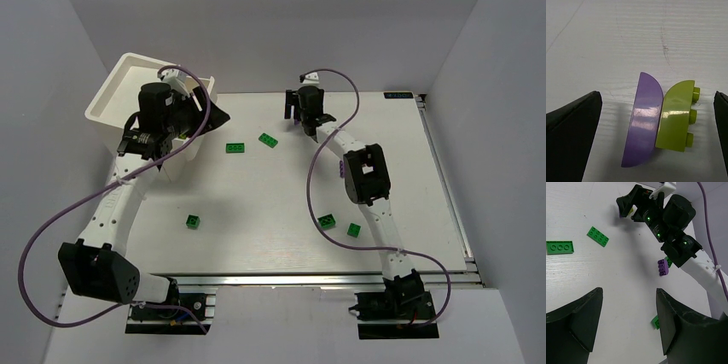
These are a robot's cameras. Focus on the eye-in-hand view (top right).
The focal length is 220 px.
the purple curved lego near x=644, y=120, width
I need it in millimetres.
About 19 mm.
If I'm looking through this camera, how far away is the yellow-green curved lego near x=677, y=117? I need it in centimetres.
About 14.3 cm.
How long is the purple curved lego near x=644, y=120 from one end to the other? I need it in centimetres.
About 5.8 cm.
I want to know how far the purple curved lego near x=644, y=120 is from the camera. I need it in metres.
About 0.144 m.
